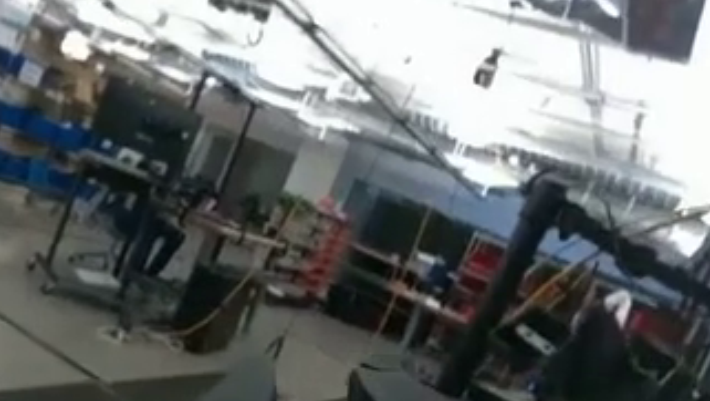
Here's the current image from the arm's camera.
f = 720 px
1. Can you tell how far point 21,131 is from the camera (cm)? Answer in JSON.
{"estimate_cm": 522.6}
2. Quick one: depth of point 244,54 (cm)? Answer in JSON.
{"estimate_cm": 548.6}
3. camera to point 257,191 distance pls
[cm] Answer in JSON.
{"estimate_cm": 551.1}
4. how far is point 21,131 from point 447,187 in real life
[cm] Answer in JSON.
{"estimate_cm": 328.7}
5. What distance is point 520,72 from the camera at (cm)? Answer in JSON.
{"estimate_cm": 529.3}
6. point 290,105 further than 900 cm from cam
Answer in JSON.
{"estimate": false}
